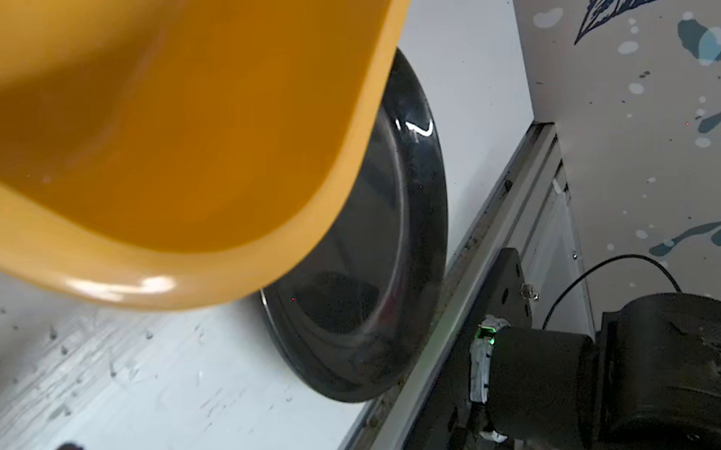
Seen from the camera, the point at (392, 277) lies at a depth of 24.8 cm.
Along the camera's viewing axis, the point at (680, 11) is 46.0 cm out.
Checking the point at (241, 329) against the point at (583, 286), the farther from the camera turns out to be the point at (583, 286).
